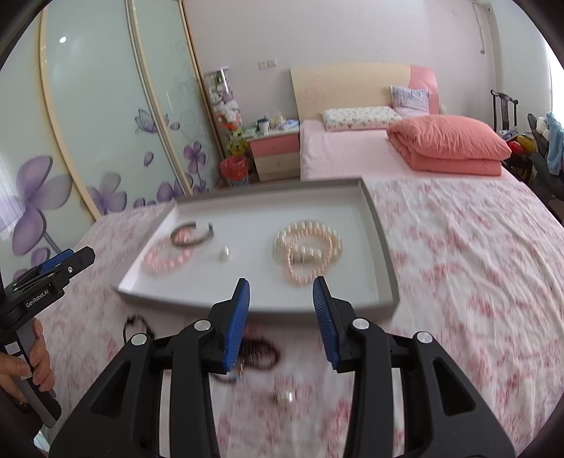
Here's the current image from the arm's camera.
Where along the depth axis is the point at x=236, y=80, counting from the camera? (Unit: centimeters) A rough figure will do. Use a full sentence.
The distance from the camera to the point at x=236, y=80 is 173 centimeters.
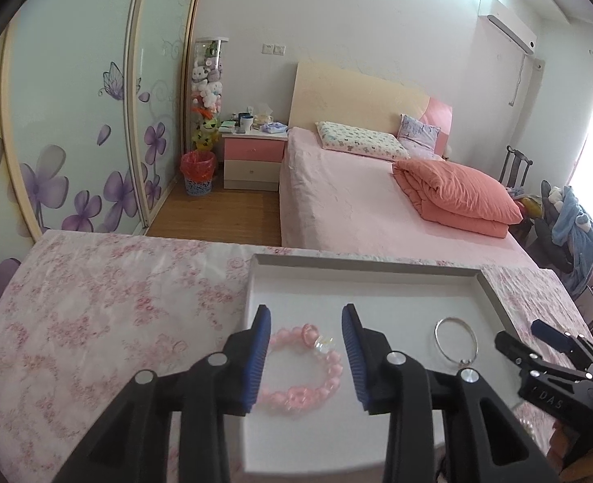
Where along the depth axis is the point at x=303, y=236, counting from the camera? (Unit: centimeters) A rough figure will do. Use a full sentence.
The distance from the camera to the point at x=303, y=236 is 92 centimeters.
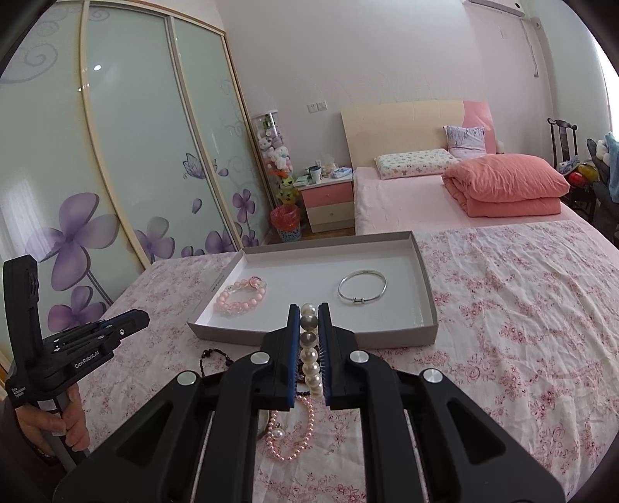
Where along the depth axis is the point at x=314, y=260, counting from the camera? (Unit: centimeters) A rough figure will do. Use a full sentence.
The distance from the camera to the point at x=314, y=260 is 42 centimeters.
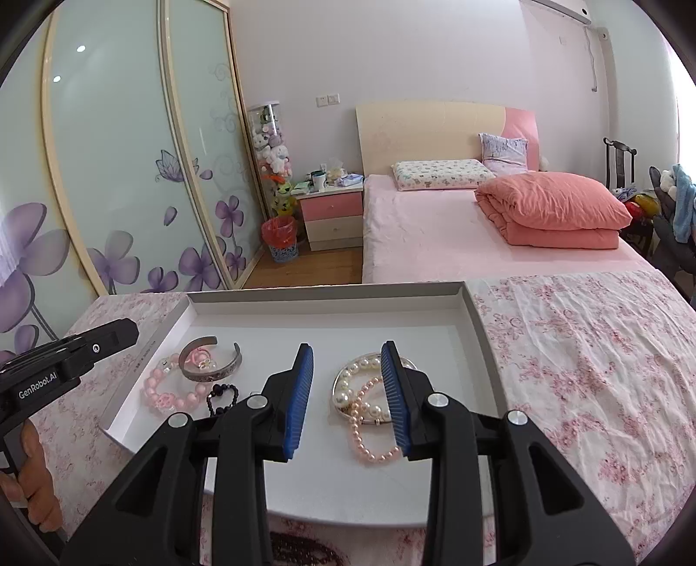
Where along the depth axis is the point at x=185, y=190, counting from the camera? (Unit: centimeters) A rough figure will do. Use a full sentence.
The distance from the camera to the point at x=185, y=190 is 120 centimeters.
